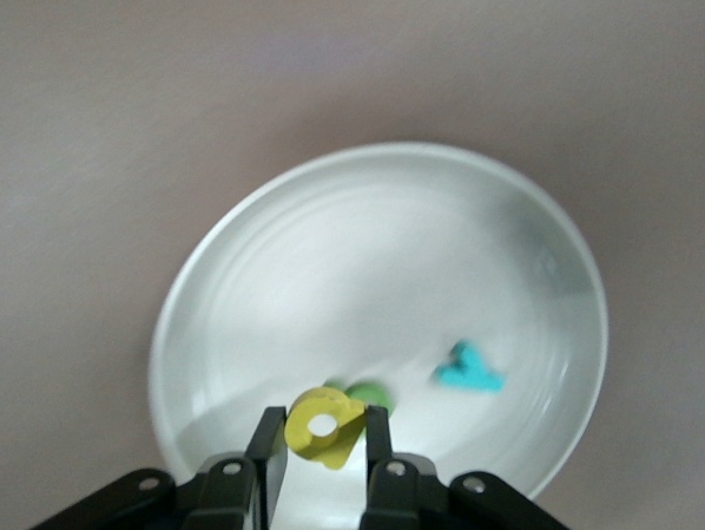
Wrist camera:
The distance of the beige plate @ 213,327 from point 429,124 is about 0.127 m.
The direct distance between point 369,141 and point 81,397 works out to 0.172 m.
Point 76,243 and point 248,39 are 0.109 m apart.
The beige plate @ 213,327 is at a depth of 0.195 m.
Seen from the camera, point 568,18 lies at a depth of 0.194 m.
